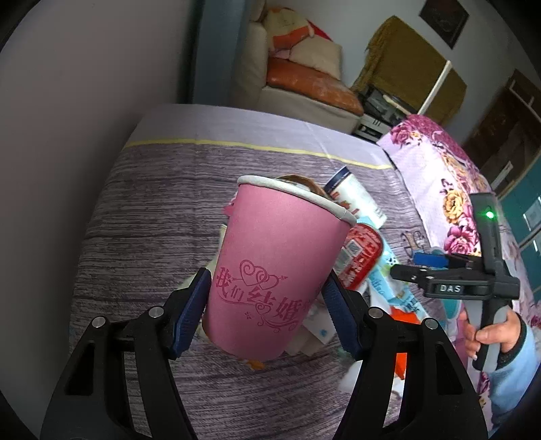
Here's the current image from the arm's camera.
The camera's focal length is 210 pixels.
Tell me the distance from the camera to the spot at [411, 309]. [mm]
217 mm.
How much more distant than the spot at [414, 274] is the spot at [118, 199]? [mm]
52 mm.
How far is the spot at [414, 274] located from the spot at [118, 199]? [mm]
372 mm.
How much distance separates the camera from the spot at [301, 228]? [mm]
82 mm.
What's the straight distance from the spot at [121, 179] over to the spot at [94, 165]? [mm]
69 mm.
